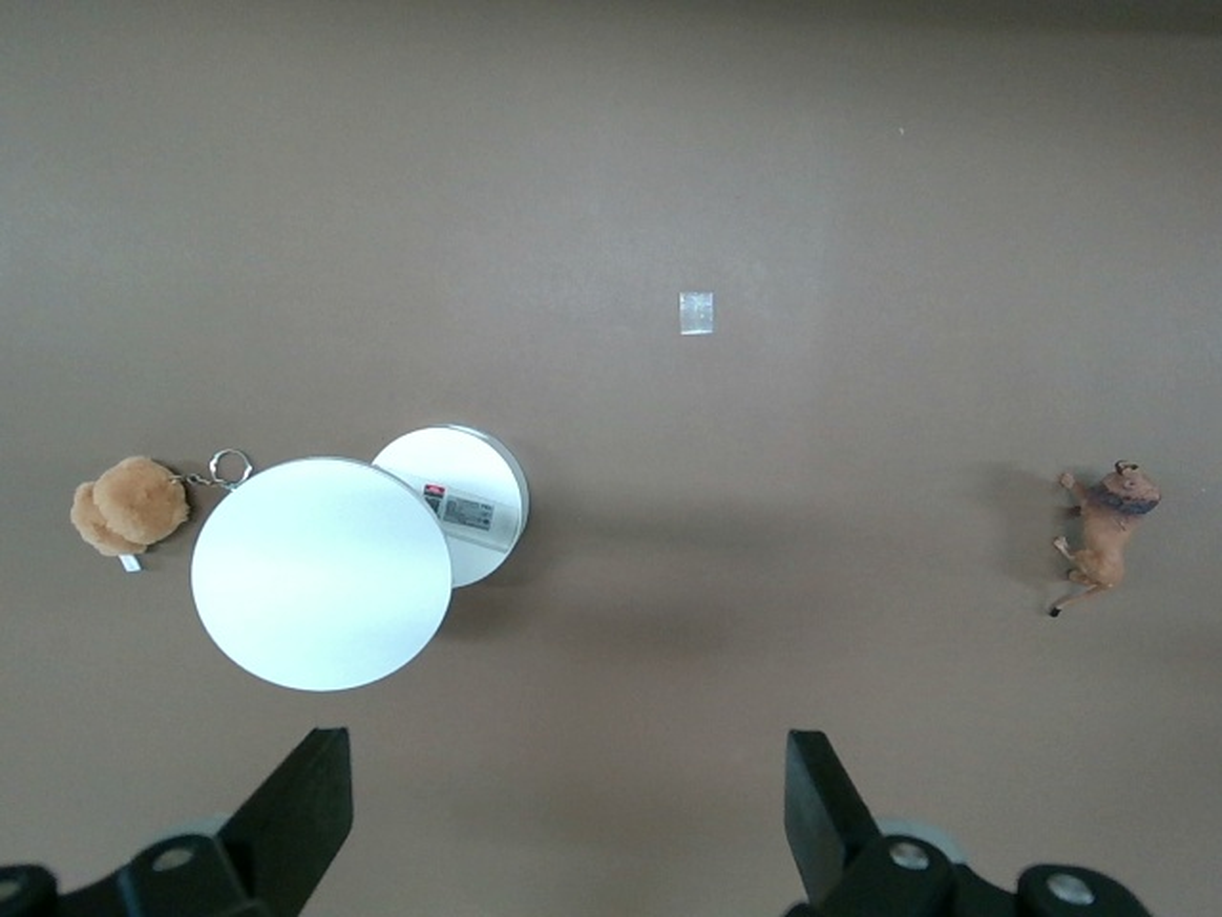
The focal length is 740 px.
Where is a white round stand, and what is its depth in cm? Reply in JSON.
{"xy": [464, 472], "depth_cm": 53.0}
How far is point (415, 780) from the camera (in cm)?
59.6
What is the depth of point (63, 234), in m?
0.539
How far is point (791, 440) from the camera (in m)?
0.559
